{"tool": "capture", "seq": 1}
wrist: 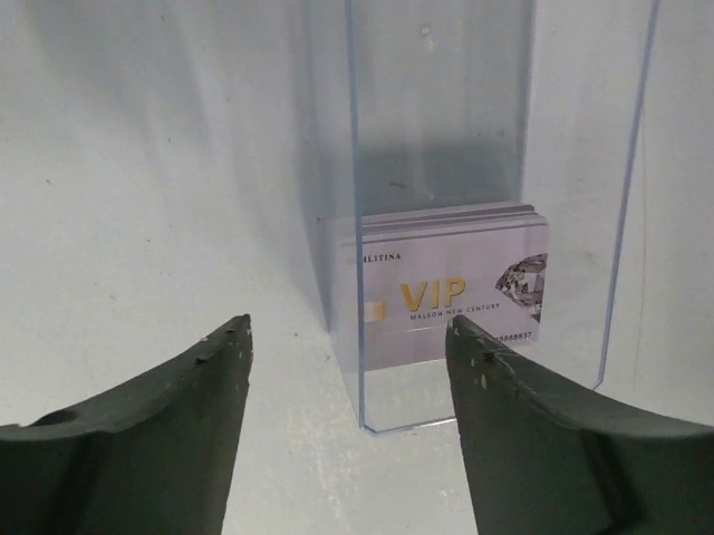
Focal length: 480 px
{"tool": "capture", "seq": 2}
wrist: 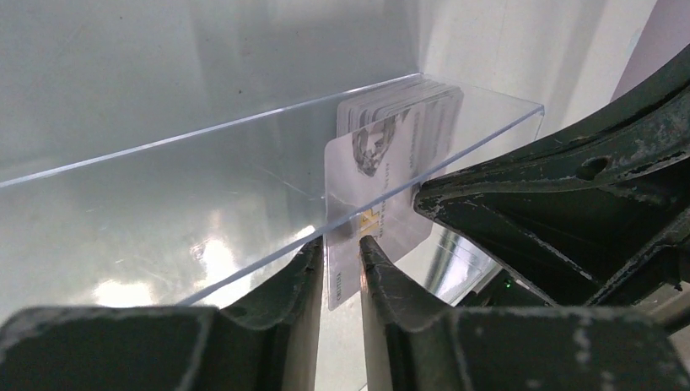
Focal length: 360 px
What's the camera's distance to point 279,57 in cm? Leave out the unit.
12.3
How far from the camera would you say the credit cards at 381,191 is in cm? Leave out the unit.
15.0
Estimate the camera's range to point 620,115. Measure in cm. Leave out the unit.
11.4
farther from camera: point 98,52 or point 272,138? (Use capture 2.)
point 272,138
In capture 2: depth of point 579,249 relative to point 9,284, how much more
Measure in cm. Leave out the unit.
3.8
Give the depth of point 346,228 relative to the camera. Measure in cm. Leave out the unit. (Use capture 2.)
14.6
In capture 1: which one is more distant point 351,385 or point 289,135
point 351,385
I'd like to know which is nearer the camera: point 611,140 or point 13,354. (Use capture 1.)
point 13,354
